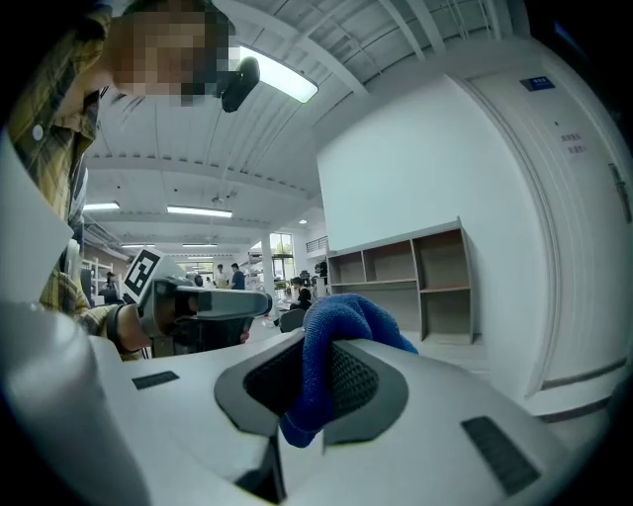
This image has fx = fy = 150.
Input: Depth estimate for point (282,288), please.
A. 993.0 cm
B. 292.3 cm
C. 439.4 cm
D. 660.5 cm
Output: C
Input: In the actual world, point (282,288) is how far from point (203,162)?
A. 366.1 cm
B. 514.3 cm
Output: A
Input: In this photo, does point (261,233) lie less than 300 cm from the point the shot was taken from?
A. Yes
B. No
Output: B
